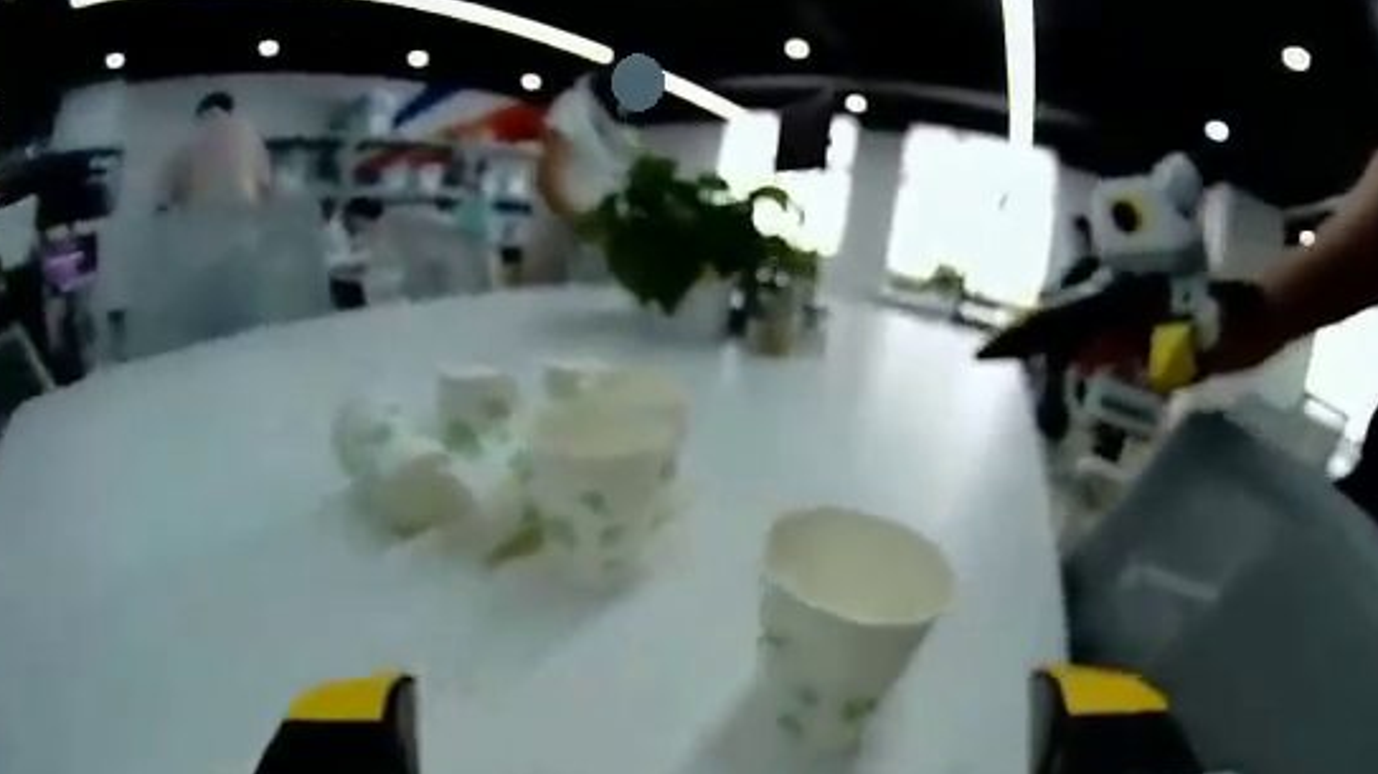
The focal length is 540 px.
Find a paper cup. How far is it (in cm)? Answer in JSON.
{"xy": [595, 460], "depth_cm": 24.0}
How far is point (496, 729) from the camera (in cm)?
18.2
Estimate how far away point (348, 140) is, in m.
3.460
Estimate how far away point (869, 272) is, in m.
4.931
